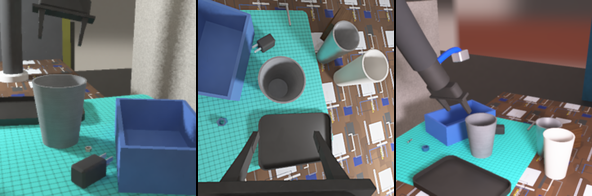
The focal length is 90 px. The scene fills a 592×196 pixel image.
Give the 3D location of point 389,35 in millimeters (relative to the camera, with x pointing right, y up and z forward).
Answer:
(378, 254, 411)

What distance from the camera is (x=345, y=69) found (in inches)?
10.68

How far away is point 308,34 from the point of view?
308mm

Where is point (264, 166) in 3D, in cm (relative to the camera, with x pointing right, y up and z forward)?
(-8.6, -18.1, 24.5)

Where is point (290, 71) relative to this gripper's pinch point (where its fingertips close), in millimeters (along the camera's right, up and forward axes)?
(-1, 104, 96)

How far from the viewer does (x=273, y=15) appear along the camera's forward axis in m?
0.280

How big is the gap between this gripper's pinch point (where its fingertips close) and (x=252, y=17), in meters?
0.331

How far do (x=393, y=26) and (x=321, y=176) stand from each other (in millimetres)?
639

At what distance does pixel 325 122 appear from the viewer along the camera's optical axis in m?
0.303

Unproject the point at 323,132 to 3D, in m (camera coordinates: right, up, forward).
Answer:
(0.083, -0.107, 0.299)

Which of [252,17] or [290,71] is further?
[252,17]

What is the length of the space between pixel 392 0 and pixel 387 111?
18.45 inches

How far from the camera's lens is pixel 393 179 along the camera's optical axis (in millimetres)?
370

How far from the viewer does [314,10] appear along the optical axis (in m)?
0.320

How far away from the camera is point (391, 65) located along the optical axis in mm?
403

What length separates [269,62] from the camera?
17.0 cm

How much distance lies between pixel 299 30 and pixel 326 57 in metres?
0.127

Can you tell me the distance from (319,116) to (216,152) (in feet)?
0.953

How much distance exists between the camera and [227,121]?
22.9cm

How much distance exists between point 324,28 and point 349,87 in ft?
0.719

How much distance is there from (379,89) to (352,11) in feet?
0.997
